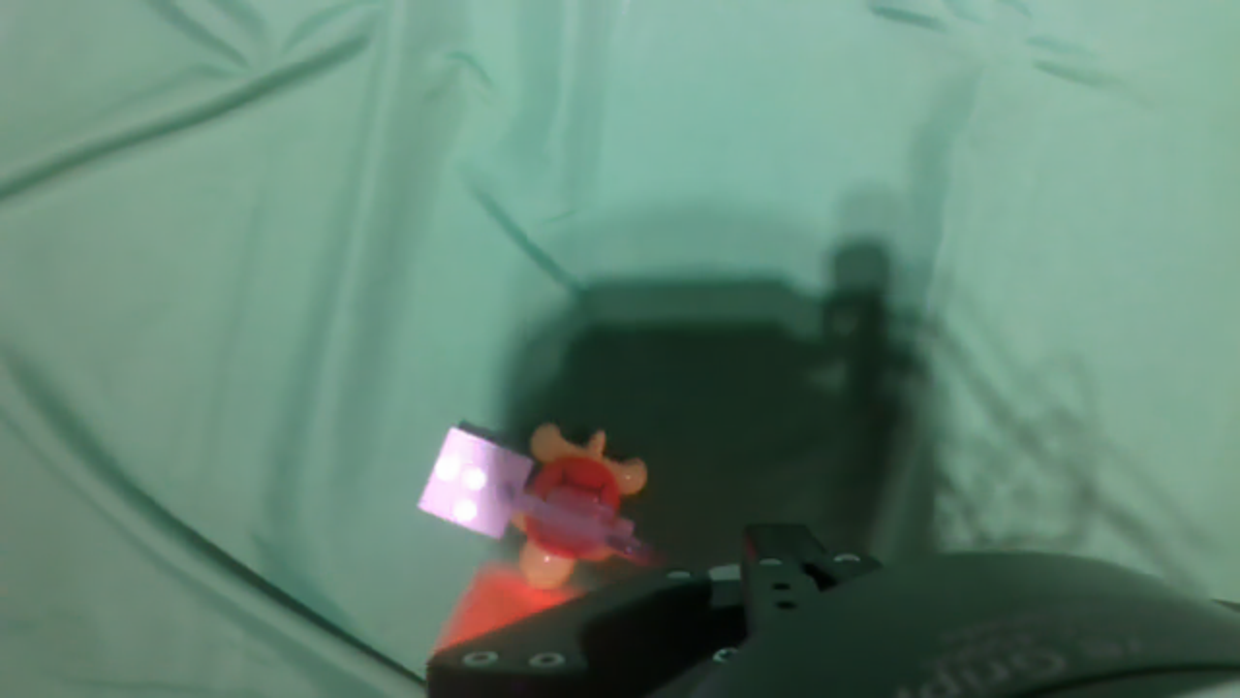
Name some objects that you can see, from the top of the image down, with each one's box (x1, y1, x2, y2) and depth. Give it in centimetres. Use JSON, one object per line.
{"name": "red and orange toy", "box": [513, 425, 647, 589], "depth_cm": 41.6}
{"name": "purple plastic block", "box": [418, 428, 535, 539], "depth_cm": 42.3}

